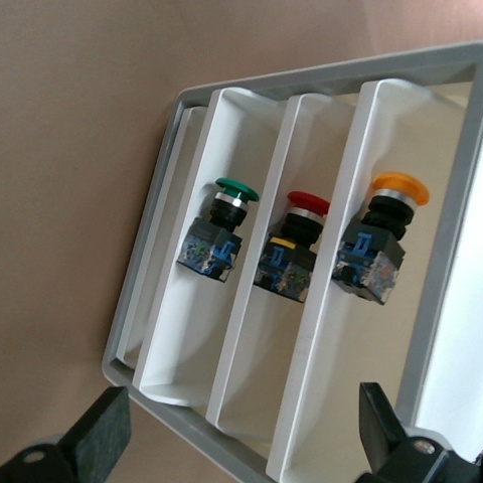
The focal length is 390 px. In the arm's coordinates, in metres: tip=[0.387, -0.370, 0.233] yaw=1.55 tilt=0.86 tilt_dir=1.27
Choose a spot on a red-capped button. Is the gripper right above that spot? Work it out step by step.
Red-capped button: pixel (293, 247)
Going straight down, the gripper lands at: (39, 268)
Gap right in the picture ≈ 0.115 m
Gap up in the picture ≈ 0.024 m
Picture right, in the arm's axes = (cos(yaw), sin(yaw)) = (cos(1.55), sin(1.55)) = (0.021, 1.000)
Picture up, in the arm's axes = (-sin(yaw), cos(yaw)) = (-1.000, 0.021)
Move = gap right · picture right + gap up · picture up = 0.115 · (0.021, 1.000) + 0.024 · (-1.000, 0.021) = (-0.022, 0.116) m
New position = tip + move = (0.387, -0.370) + (-0.022, 0.116) = (0.365, -0.254) m
Distance to move = √((-0.022)² + 0.116²) = 0.118 m
Lined up (within 0.02 m)? 0.118 ≥ 0.02, so no
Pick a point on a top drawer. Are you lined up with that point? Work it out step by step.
Top drawer: pixel (342, 332)
Going straight down, the gripper lands at: (39, 268)
Gap right in the picture ≈ 0.108 m
Gap up in the picture ≈ -0.025 m
Picture right, in the arm's axes = (cos(yaw), sin(yaw)) = (cos(1.55), sin(1.55)) = (0.021, 1.000)
Picture up, in the arm's axes = (-sin(yaw), cos(yaw)) = (-1.000, 0.021)
Move = gap right · picture right + gap up · picture up = 0.108 · (0.021, 1.000) + (-0.025) · (-1.000, 0.021) = (0.027, 0.107) m
New position = tip + move = (0.387, -0.370) + (0.027, 0.107) = (0.414, -0.263) m
Distance to move = √(0.027² + 0.107²) = 0.110 m
Lined up (within 0.02 m)? 0.110 ≥ 0.02, so no
